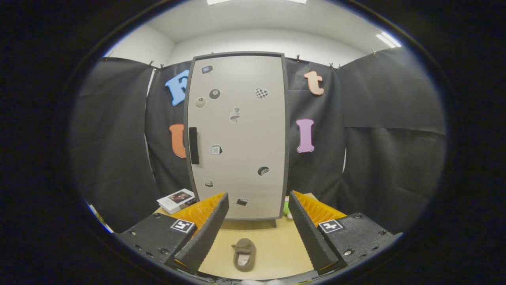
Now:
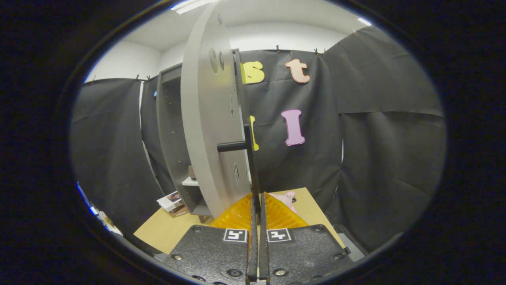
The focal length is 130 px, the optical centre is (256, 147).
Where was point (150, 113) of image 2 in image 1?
[155, 105]
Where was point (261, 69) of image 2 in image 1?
hidden
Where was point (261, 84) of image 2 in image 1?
hidden
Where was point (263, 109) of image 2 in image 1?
hidden
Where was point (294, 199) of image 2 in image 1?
hidden
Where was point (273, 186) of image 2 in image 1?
hidden
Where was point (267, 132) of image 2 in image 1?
hidden
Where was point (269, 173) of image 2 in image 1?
hidden
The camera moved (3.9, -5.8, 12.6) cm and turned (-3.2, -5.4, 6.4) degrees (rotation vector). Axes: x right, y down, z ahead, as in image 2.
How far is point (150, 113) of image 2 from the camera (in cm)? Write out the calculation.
Match in image 1: (155, 105)
Lens distortion: too large to triangulate
Estimated depth ≈ 88.8 cm
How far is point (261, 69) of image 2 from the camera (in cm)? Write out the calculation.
Match in image 1: hidden, so can't triangulate
Estimated depth ≈ 86.5 cm
